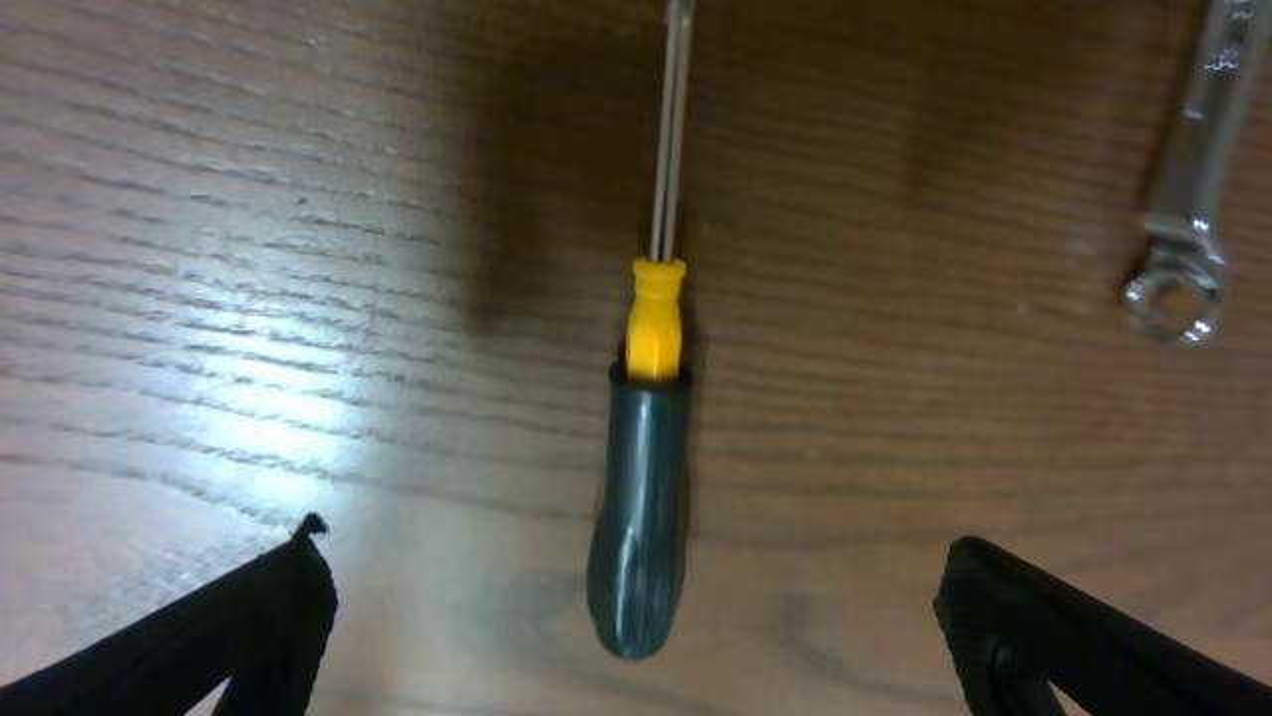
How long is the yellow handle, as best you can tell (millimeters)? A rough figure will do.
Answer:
I'd put the yellow handle at 23mm.
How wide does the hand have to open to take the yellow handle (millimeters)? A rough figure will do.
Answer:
I'd say 10mm.
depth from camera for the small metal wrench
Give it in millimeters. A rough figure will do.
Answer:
154mm, roughly.
